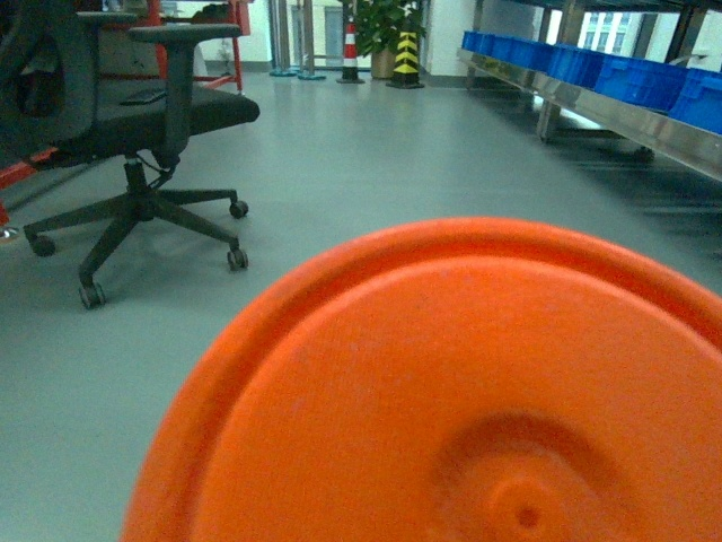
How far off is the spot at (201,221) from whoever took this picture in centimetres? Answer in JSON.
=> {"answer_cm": 127.5}
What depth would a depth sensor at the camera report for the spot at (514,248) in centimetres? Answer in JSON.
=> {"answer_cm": 11.0}
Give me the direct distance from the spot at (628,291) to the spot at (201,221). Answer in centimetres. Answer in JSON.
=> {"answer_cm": 129.7}
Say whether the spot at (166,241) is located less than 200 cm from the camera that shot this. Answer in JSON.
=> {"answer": true}
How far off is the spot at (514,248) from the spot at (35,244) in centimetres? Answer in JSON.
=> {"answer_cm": 155.7}
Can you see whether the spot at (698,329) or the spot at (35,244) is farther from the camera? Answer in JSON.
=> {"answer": "spot at (35,244)"}
